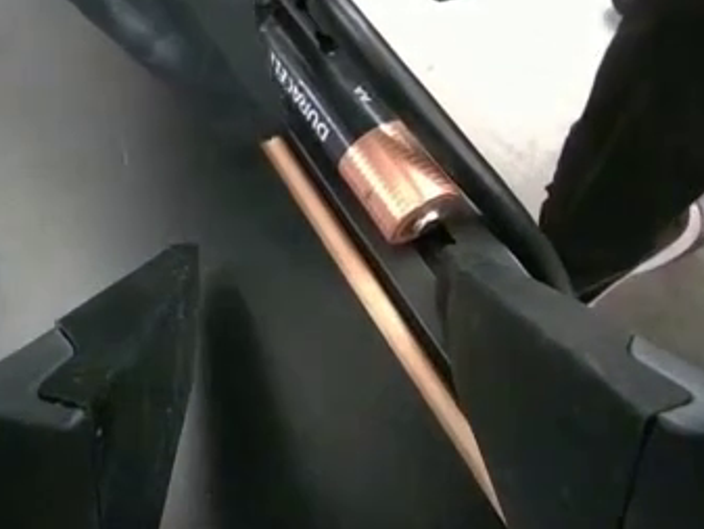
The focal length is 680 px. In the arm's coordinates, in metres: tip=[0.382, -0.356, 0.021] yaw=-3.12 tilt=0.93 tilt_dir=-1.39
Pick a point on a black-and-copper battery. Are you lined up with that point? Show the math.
Black-and-copper battery: pixel (406, 191)
Spot straight below the gripper: (340, 331)
Error right in the picture ~ 0.014 m
Error up in the picture ~ 0.012 m
Picture right, in the arm's axes = (cos(yaw), sin(yaw)) = (cos(-3.12), sin(-3.12)) = (-1.000, -0.022)
Picture up, in the arm's axes = (-sin(yaw), cos(yaw)) = (0.022, -1.000)
Move = error right * picture right + error up * picture up = 0.014 * (-1.000, -0.022) + 0.012 * (0.022, -1.000) = (-0.014, -0.012) m
Target = tip + move = (0.382, -0.356) + (-0.014, -0.012) = (0.368, -0.368) m
Length of the move = sqrt((-0.014)**2 + (-0.012)**2) = 0.018 m
Lined up (within 0.02 m)? 0.018 < 0.02, so yes
